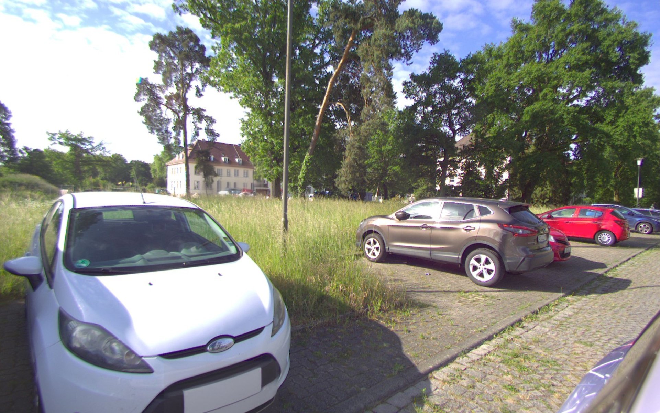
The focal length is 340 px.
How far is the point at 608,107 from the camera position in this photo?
37.4 meters

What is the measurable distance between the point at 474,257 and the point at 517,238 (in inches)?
33.0

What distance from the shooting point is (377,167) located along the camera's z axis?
6162 cm

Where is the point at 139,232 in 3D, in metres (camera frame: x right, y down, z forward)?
(-2.48, 0.38, 4.55)

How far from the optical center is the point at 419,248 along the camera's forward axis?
7.35m

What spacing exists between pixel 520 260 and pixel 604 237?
1037cm

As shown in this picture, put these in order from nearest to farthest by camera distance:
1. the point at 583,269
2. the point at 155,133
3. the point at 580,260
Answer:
the point at 583,269
the point at 580,260
the point at 155,133

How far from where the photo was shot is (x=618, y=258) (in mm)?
9535

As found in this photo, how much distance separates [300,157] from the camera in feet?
117

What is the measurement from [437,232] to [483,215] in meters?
0.95

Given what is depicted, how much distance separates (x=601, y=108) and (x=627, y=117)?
10.5 feet

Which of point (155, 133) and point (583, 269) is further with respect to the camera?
point (155, 133)

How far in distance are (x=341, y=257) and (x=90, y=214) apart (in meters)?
5.73

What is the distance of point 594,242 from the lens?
13516 millimetres

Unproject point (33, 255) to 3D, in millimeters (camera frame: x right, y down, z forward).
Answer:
(-2097, 368, 2451)

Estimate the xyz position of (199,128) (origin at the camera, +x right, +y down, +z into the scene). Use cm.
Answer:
(-1677, -952, 4557)

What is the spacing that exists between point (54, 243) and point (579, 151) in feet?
152

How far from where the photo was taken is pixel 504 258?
6.13m

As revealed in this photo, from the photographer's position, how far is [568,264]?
8504mm

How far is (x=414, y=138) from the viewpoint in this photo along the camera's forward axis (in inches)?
1484

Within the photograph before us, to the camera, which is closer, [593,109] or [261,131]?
[261,131]

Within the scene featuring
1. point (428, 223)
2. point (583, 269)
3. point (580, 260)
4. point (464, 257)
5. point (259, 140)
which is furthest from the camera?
point (259, 140)

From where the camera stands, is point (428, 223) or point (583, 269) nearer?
point (428, 223)
